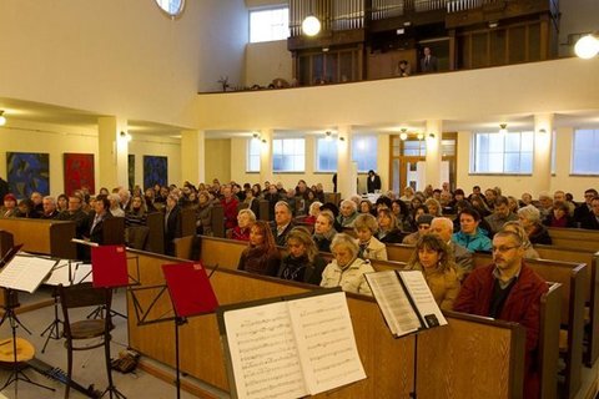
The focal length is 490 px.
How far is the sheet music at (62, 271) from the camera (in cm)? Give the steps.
Edges: (44, 283), (76, 262)
Actual size ≈ 29.1 cm
Size in pixels = √((76 - 44)² + (283 - 262)²) = 38 px
Depth = focal length × actual size / size in pixels = 490 × 29.1 / 38 = 375.2 cm
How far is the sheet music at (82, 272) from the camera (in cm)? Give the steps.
Edges: (82, 263), (82, 283)
Actual size ≈ 15.1 cm
Size in pixels = 283 - 263 = 20 px
Depth = focal length × actual size / size in pixels = 490 × 15.1 / 20 = 369.9 cm
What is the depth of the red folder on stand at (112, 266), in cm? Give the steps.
Edges: (110, 245), (110, 287)
Actual size ≈ 30.0 cm
Size in pixels = 287 - 245 = 42 px
Depth = focal length × actual size / size in pixels = 490 × 30.0 / 42 = 350.0 cm
